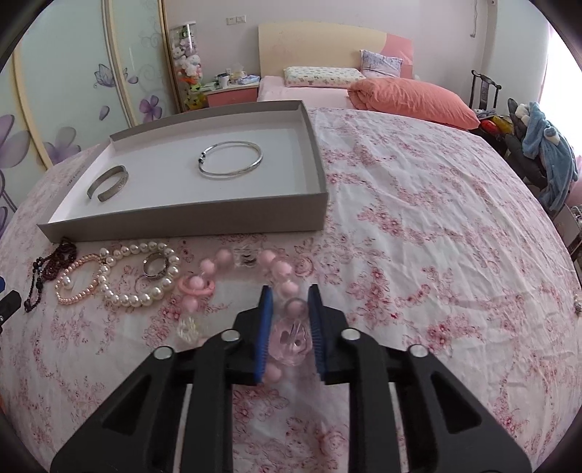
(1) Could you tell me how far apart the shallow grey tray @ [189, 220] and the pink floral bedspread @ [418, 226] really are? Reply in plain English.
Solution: Going straight from the shallow grey tray @ [189, 220] to the pink floral bedspread @ [418, 226] covers 17.4 cm.
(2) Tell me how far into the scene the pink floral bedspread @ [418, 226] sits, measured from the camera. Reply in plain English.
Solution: The camera sees the pink floral bedspread @ [418, 226] at a depth of 16.1 cm.
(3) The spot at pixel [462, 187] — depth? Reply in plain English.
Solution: In this image, the depth of the spot at pixel [462, 187] is roughly 19.8 cm.
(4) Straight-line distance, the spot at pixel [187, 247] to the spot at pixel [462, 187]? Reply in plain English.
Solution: From the spot at pixel [187, 247] to the spot at pixel [462, 187] it is 28.4 cm.
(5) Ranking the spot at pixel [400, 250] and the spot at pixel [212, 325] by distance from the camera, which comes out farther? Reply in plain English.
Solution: Comparing how far the spot at pixel [400, 250] and the spot at pixel [212, 325] are from the camera, the farther is the spot at pixel [400, 250].
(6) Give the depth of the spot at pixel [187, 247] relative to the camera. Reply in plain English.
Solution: The scene depth at the spot at pixel [187, 247] is 15.2 cm.
